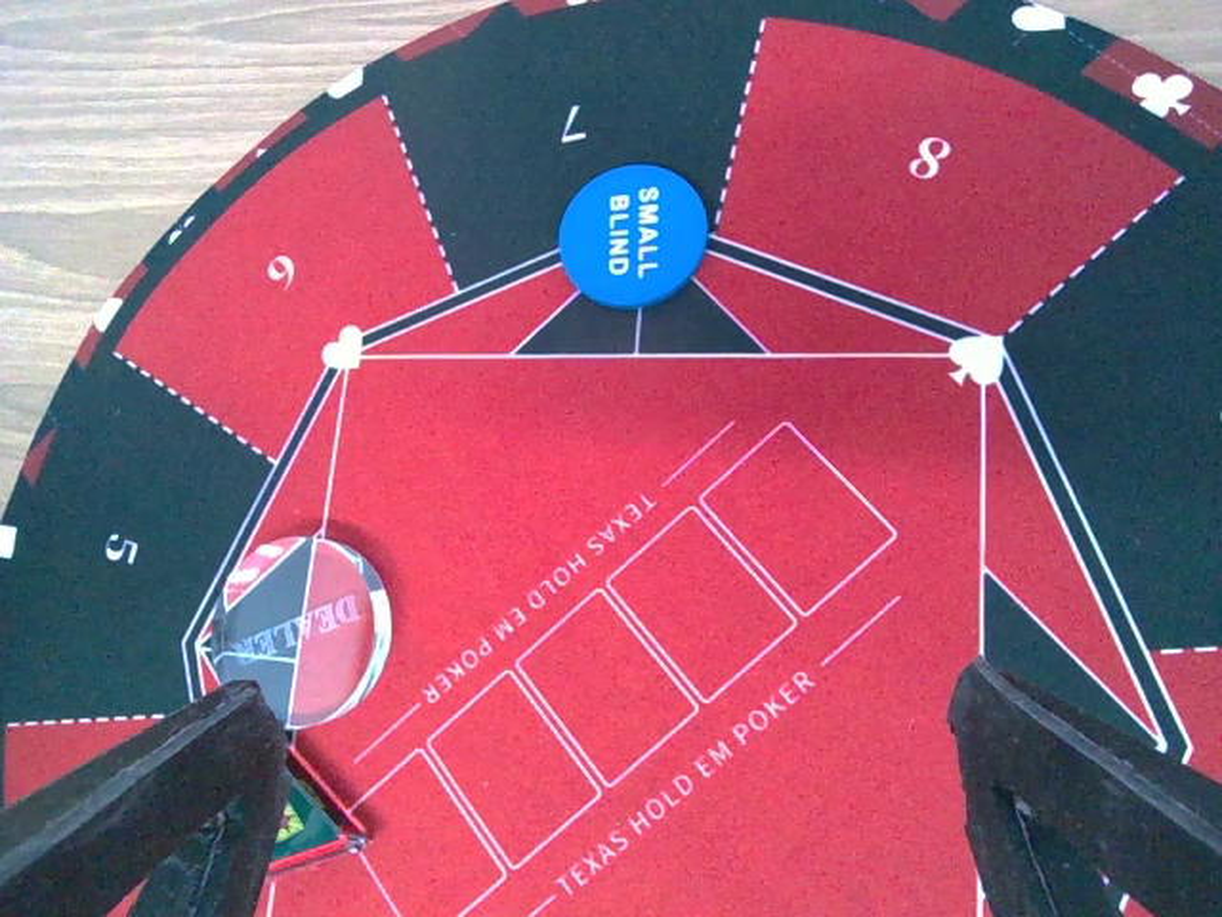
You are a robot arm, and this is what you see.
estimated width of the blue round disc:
48 millimetres
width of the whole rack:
whole rack not visible
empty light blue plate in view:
0
